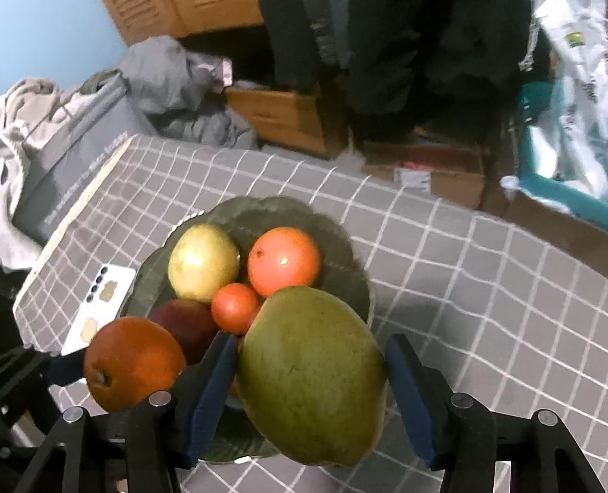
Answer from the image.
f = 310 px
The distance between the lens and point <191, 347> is 23.4 cm.
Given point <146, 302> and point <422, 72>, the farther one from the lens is point <422, 72>.
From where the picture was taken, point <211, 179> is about 39.0 cm away.
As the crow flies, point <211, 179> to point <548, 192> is 45.2 cm.
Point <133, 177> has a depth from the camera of 44.3 cm.
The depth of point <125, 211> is 41.4 cm.
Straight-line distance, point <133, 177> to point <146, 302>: 25.7 cm.
